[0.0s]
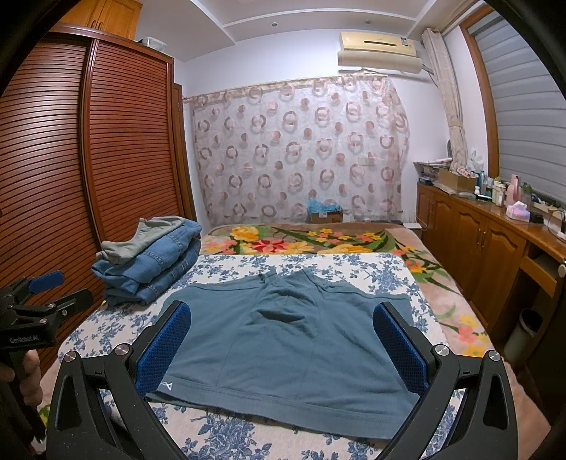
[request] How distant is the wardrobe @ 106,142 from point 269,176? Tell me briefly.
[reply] Roughly 163 centimetres in a straight line.
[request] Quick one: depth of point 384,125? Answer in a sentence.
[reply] I'd estimate 177 centimetres.
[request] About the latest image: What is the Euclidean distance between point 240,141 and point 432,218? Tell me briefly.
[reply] Roughly 203 centimetres in a straight line.
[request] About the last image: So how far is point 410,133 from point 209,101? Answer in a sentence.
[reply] The distance is about 216 centimetres.
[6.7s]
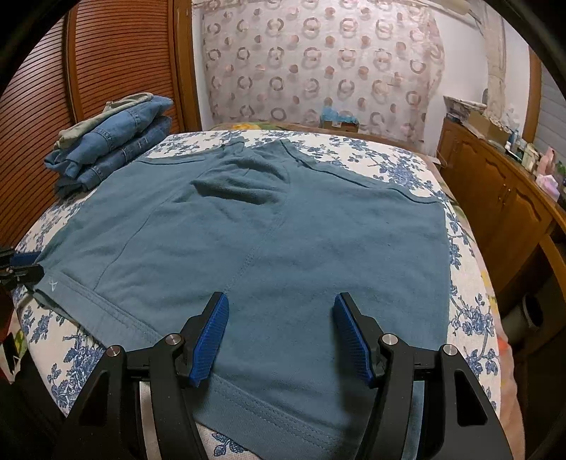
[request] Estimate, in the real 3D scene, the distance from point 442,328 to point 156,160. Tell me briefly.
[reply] About 44 centimetres apart.
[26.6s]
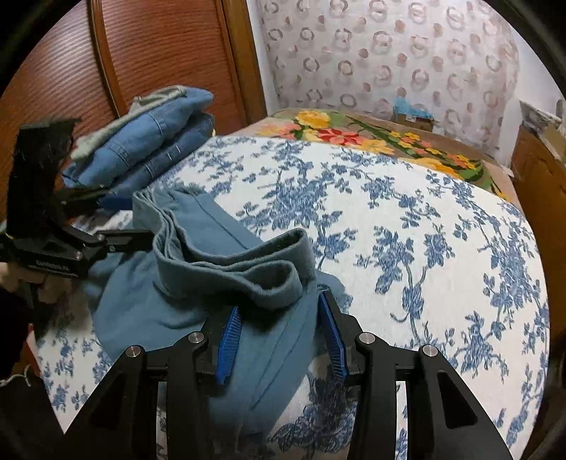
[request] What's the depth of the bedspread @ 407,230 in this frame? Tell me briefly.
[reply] Roughly 18 centimetres.
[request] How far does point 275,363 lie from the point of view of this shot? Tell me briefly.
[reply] Roughly 11 centimetres.
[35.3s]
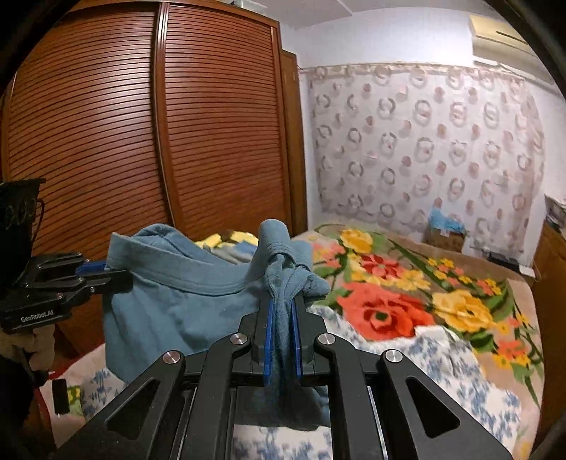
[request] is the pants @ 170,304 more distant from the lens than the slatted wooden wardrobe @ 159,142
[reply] No
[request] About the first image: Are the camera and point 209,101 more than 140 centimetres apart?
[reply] Yes
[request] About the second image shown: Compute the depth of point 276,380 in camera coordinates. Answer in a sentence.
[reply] It's about 9 centimetres away.
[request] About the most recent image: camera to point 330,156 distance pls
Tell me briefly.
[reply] Close to 206 centimetres.
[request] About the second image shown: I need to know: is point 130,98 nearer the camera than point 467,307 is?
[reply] No
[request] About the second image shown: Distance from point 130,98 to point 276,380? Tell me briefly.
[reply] About 61 centimetres apart.
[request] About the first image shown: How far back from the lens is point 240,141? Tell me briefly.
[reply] Around 217 centimetres.
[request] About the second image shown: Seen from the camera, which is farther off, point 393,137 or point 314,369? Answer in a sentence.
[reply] That's point 393,137.
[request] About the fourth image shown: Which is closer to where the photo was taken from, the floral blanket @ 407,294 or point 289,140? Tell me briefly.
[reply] Closer: the floral blanket @ 407,294
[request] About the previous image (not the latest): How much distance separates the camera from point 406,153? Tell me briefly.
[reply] Looks like 79 centimetres.
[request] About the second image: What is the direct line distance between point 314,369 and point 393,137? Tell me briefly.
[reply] Approximately 217 centimetres.
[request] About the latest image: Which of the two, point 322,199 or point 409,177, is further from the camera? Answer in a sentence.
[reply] Point 322,199 is more distant.
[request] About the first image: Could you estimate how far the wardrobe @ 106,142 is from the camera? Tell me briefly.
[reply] 82 centimetres, roughly.
